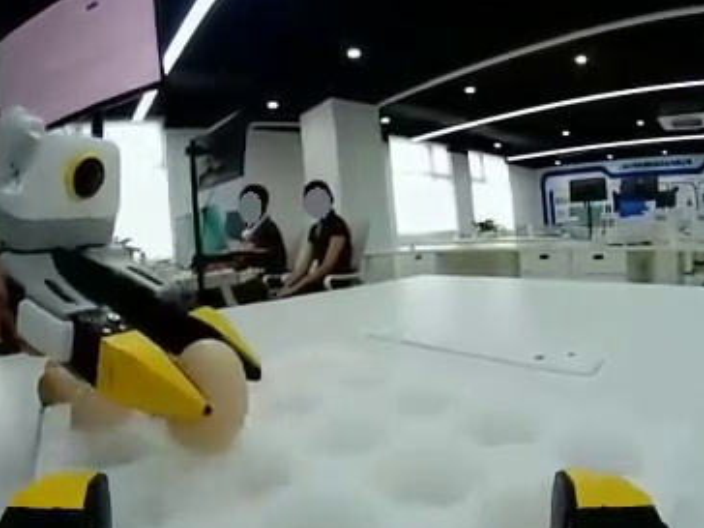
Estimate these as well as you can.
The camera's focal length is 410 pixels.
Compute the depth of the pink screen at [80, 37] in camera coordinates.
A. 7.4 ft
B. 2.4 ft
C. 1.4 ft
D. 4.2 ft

B

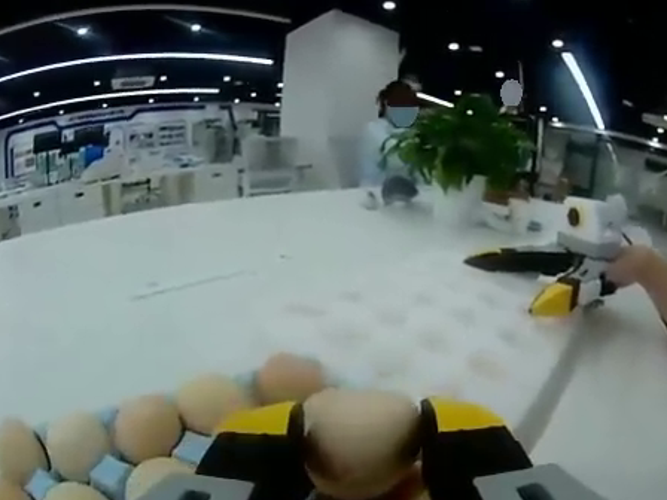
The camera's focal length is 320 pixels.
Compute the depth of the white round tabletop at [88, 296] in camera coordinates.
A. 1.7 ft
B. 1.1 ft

B

